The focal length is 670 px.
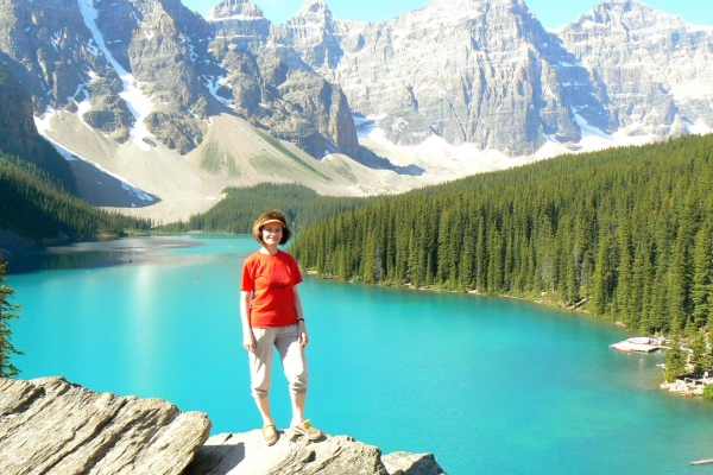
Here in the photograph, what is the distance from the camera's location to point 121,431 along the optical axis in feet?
33.5

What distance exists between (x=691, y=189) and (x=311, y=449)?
6693cm

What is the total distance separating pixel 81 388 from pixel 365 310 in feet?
184

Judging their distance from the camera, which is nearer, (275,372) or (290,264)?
(290,264)

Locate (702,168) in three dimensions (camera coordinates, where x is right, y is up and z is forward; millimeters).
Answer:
(40071, 8042, 77750)

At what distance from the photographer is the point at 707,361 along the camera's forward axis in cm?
3803

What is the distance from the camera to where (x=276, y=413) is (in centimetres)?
3253

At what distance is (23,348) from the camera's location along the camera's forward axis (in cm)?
4656

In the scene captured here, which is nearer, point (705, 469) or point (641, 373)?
point (705, 469)

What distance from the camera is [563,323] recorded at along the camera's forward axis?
5969 cm

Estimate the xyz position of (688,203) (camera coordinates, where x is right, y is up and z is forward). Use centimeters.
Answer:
(3085, 315, 6244)

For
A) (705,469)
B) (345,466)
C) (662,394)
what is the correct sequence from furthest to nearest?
(662,394), (705,469), (345,466)

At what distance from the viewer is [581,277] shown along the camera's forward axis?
72938mm

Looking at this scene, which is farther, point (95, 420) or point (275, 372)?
point (275, 372)

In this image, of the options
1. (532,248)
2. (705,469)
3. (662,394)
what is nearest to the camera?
(705,469)

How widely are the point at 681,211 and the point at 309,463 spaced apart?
203 ft

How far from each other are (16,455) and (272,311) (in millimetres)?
4283

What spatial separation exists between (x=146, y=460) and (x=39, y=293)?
71.2m

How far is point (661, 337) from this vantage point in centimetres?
5206

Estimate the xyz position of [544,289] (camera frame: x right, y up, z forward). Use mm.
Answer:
(21315, -5850, 76062)

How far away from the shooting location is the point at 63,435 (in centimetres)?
1020

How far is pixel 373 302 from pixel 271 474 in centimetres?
6366

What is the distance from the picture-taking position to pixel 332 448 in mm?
9656
